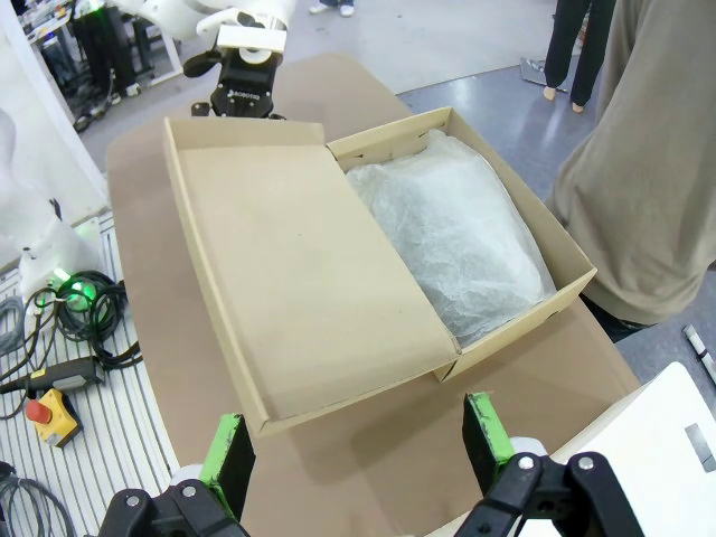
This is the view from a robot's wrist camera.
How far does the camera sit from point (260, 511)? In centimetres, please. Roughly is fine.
About 43 centimetres from the camera.

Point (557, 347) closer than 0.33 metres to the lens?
No.

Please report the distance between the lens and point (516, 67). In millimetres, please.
Depth: 2002 millimetres.

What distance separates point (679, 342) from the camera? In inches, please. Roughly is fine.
Close to 46 inches.

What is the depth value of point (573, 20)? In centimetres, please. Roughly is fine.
It's 140 centimetres away.

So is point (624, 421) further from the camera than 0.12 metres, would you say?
Yes.

